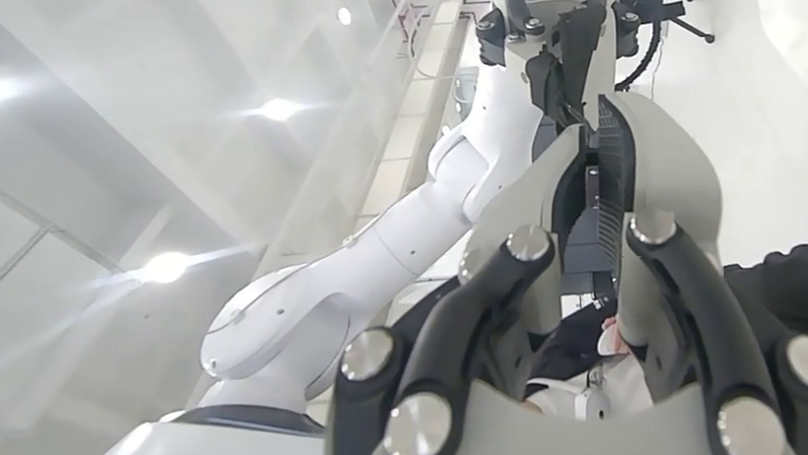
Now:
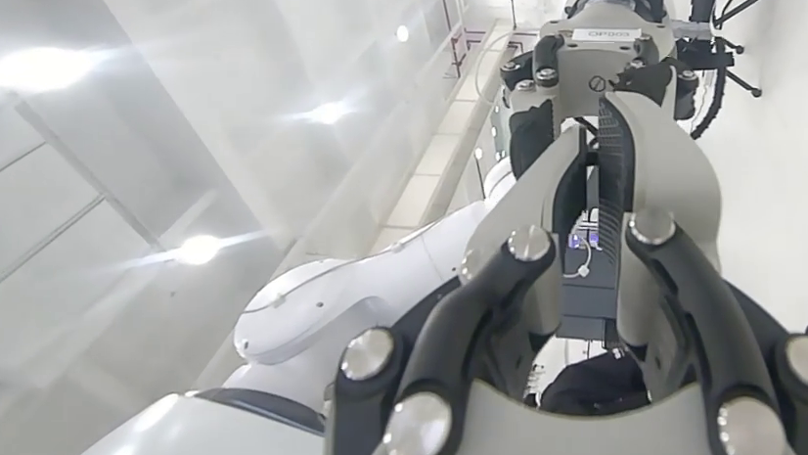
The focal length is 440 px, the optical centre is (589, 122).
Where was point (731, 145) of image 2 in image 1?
[688, 89]
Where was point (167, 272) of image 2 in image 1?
[136, 295]
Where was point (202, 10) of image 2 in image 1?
[111, 15]
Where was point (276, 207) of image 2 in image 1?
[239, 214]
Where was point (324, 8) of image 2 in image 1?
out of view
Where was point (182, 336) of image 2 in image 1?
[164, 354]
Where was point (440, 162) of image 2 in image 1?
[407, 145]
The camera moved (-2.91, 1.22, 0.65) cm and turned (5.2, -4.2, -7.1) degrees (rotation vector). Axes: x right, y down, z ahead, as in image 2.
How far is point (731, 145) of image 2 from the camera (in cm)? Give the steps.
In image 1: (688, 89)
Lens distortion: small
Without the rotation = (688, 89) rotated by (-5.2, 4.2, 7.1) degrees = (723, 143)
Shift in x = 723 − 731 = -8 px, too small to triangulate
Depth ≈ 304.6 cm
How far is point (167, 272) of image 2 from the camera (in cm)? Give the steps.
In image 1: (136, 295)
Lens distortion: small
Without the rotation = (136, 295) rotated by (-5.2, 4.2, 7.1) degrees = (165, 274)
Shift in x = 165 − 167 = -2 px, too small to triangulate
Depth ≈ 342.4 cm
